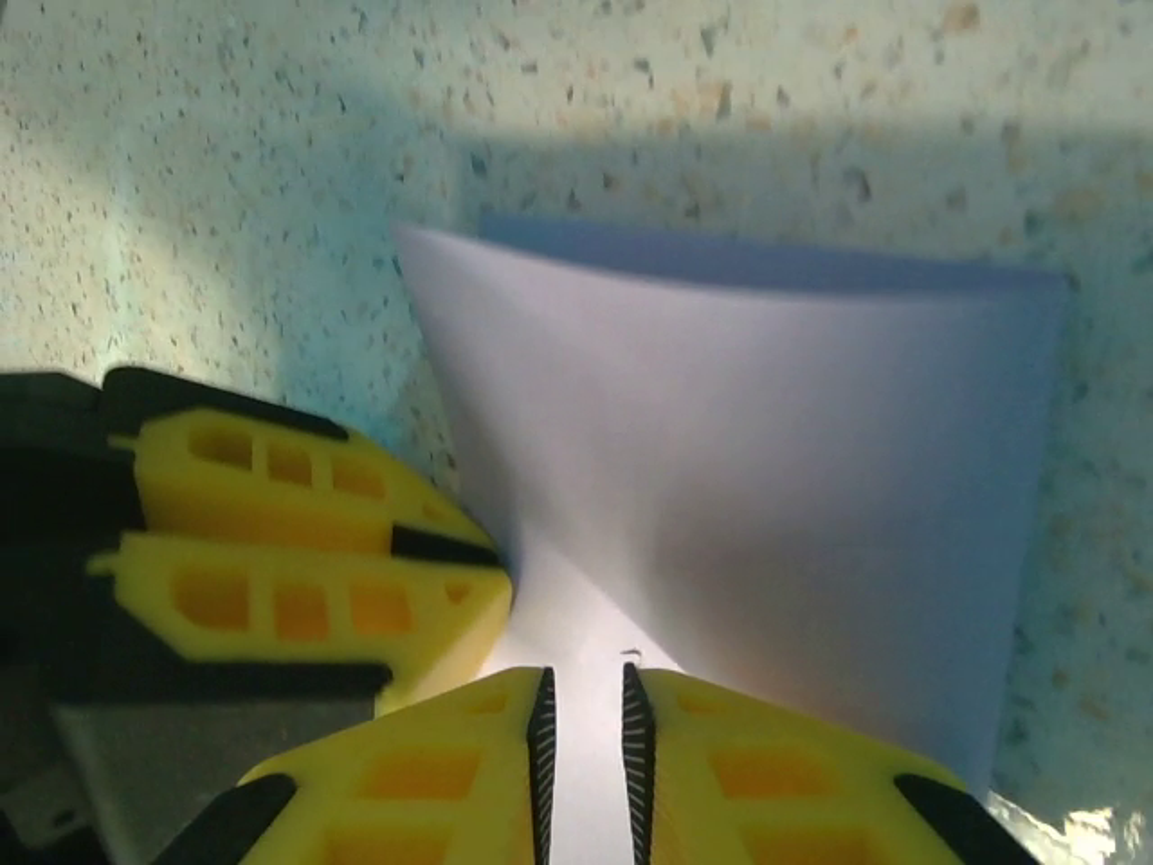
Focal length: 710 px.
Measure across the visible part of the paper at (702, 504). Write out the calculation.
Real span ≈ 9.1 cm
Edges: (462, 480), (1028, 538)
Apparent span = √((1028 − 462)² + (538 − 480)²) = 569 px
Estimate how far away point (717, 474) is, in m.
0.098
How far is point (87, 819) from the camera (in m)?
0.093
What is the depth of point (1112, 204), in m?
0.073
